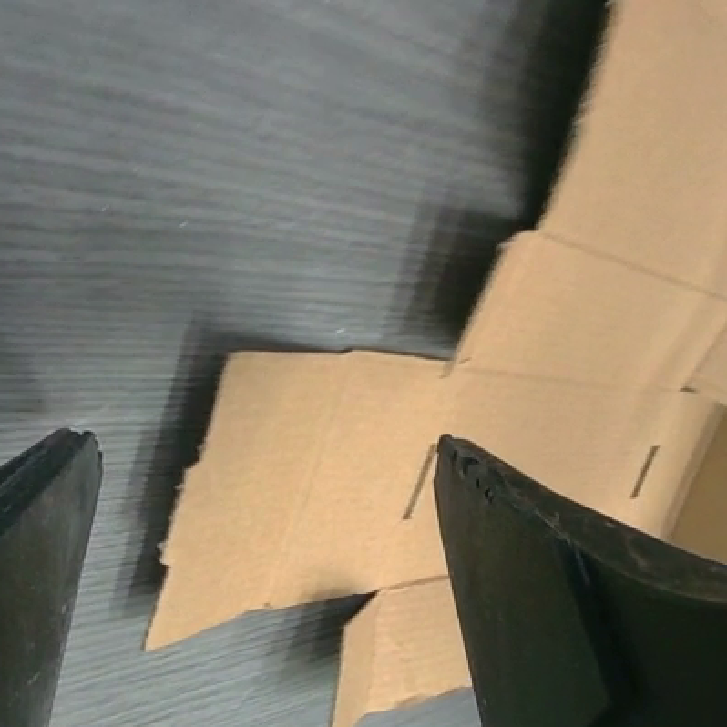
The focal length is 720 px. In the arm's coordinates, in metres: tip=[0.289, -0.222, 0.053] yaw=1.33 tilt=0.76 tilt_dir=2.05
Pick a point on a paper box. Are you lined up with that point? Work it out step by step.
Paper box: pixel (613, 368)
Spot straight below the gripper: (175, 387)
Offset right in the image ≈ 0.198 m
Offset up in the image ≈ -0.043 m, ignoring height (the point only appears above the landing spot because of the viewpoint)
Image right, in the arm's axes = (cos(yaw), sin(yaw)) = (cos(1.33), sin(1.33)) = (0.238, 0.971)
Image up, in the arm's axes = (-sin(yaw), cos(yaw)) = (-0.971, 0.238)
Move = offset right × image right + offset up × image up = 0.198 × (0.238, 0.971) + (-0.043) × (-0.971, 0.238) = (0.089, 0.182) m
Goal = tip + move = (0.289, -0.222) + (0.089, 0.182) = (0.378, -0.040) m
Length of the move = √(0.089² + 0.182²) = 0.203 m
Lined up (within 0.02 m)? 0.203 ≥ 0.02, so no
